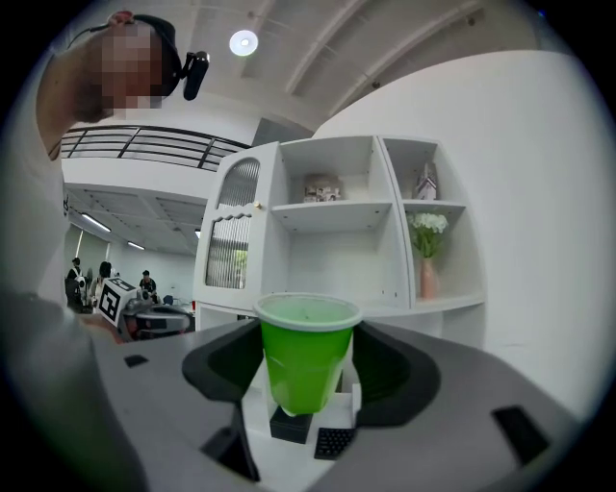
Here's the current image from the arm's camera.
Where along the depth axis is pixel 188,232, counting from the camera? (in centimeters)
~269.8 cm
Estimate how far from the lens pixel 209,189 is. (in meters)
~1.689 m
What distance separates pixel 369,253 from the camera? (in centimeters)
~60.7 cm
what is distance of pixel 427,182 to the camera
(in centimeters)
~47.0 cm
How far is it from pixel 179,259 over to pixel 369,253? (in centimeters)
~572.3 cm
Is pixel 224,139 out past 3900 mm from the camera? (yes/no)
no
